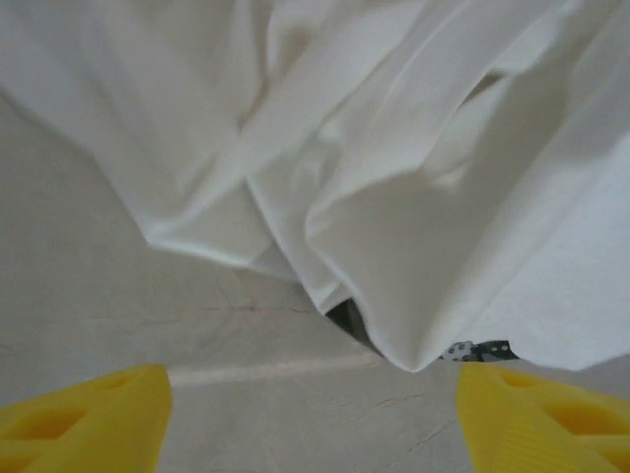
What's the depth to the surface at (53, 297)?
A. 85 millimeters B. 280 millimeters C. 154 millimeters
C
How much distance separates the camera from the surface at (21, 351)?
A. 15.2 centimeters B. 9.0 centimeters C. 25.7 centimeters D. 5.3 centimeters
A
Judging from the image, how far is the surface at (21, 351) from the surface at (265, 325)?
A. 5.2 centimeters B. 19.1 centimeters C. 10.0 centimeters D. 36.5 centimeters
C
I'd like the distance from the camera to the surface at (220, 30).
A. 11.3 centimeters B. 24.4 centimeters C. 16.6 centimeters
C
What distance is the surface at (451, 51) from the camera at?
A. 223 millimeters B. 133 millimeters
B
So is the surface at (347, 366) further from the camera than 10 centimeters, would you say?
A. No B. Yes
B
